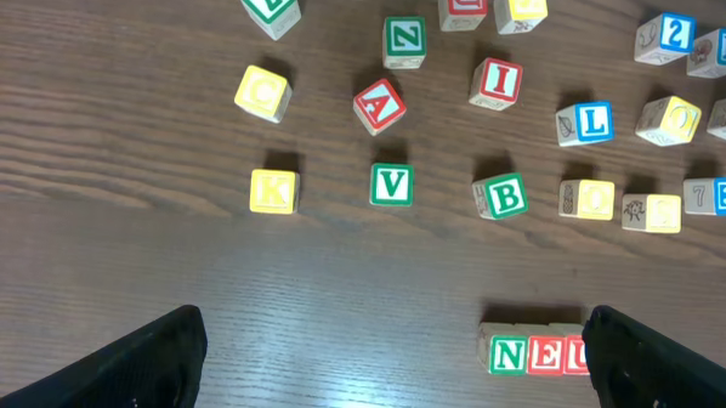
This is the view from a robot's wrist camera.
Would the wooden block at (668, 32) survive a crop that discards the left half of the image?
yes
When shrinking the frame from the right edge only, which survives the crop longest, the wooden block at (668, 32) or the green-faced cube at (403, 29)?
the green-faced cube
